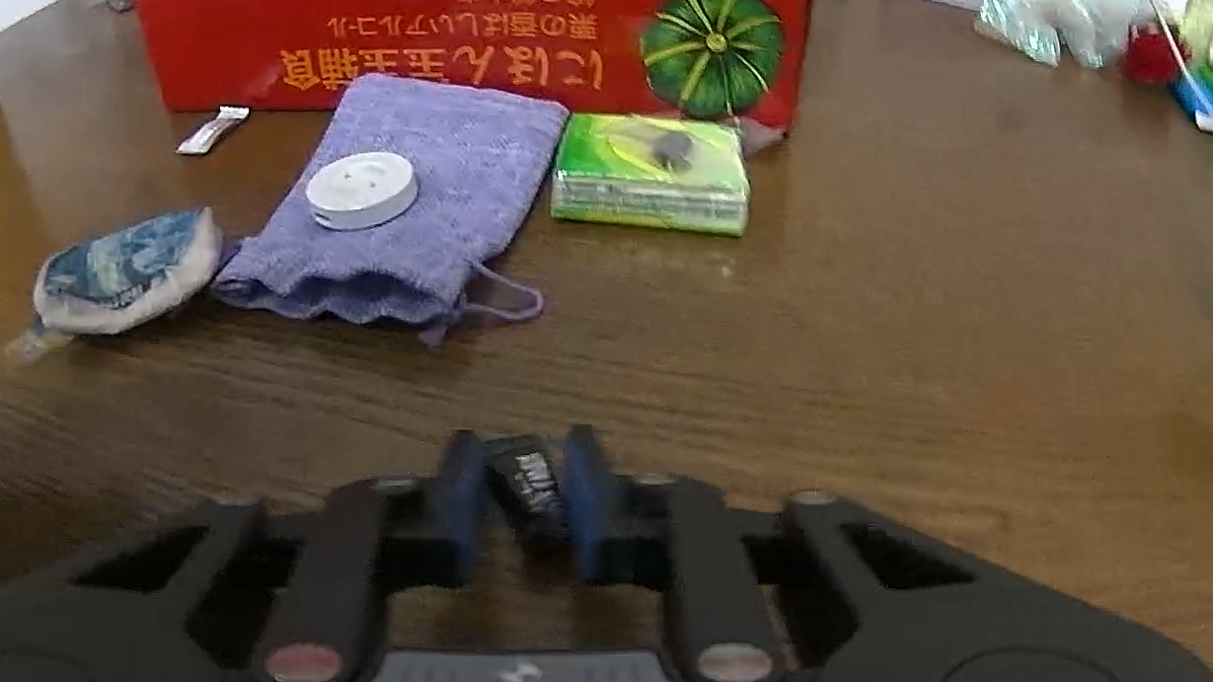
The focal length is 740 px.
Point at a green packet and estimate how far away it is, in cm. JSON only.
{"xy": [644, 172], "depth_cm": 23.8}
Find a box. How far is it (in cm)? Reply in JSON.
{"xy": [244, 29], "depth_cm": 31.6}
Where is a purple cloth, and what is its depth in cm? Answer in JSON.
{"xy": [480, 149], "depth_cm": 27.3}
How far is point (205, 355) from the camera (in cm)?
20.7
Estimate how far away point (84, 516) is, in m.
0.158
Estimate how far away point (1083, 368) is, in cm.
17.8
